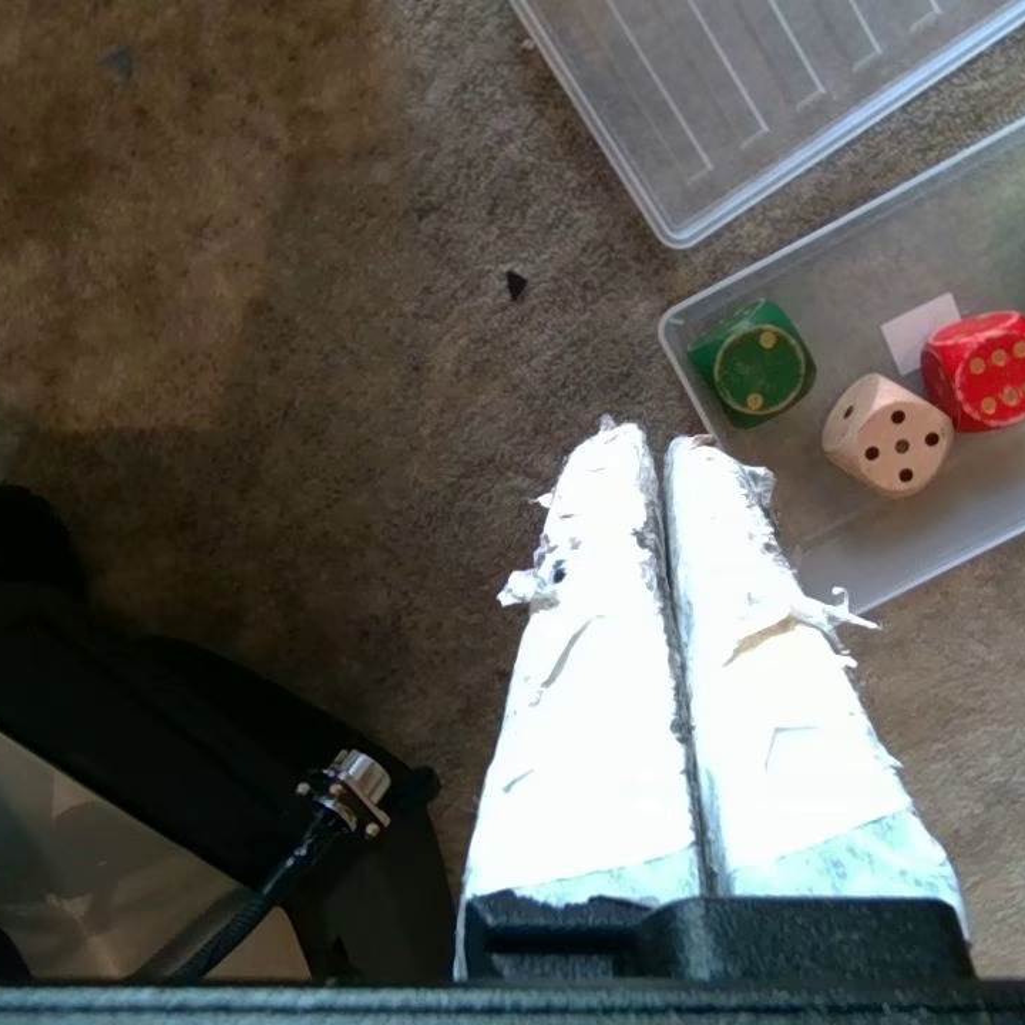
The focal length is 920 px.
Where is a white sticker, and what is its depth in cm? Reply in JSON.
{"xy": [920, 332], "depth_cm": 49.1}
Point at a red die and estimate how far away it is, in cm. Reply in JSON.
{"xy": [988, 370], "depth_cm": 44.8}
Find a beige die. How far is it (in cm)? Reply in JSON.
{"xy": [889, 434], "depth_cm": 45.5}
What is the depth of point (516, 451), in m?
0.52
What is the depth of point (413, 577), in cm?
54.1
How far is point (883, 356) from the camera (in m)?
0.49
